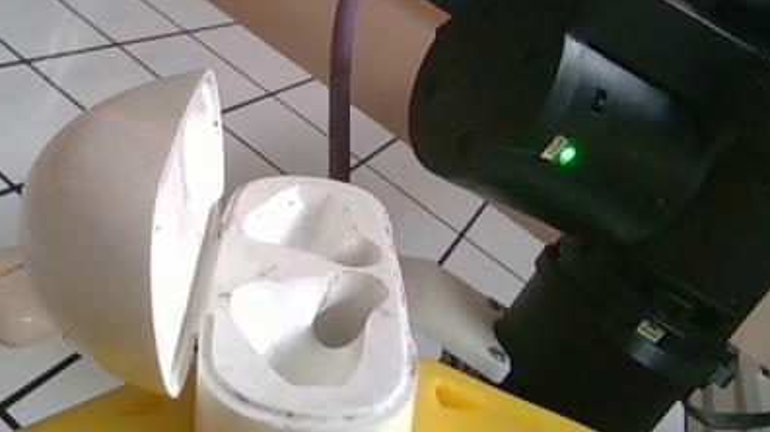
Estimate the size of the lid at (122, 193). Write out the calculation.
Real size ≈ 2.9 cm
Edge pixels: (100, 363), (136, 89)
Apparent size = √((136 - 100)² + (363 - 89)²) = 276 px
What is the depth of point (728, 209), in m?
0.212
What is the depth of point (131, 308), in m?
0.068
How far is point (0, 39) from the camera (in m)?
0.538
